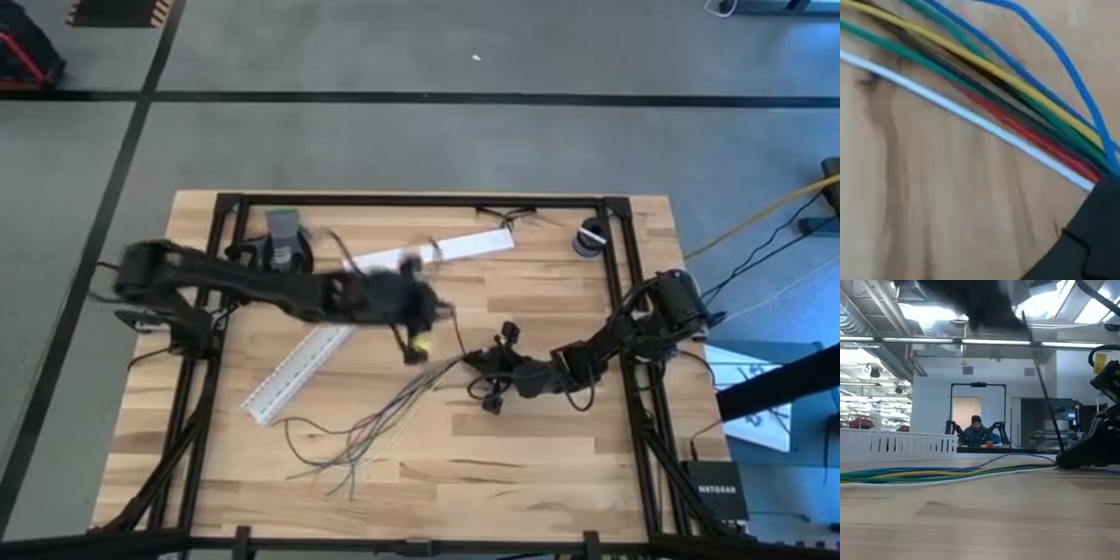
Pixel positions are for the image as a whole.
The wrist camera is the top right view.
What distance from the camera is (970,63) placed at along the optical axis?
14.3 cm

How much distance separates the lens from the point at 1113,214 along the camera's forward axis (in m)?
0.078

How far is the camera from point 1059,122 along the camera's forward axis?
126 millimetres

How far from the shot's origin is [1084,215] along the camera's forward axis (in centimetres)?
7.8

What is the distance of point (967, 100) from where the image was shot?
5.35 inches

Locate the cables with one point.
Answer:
(926,38)
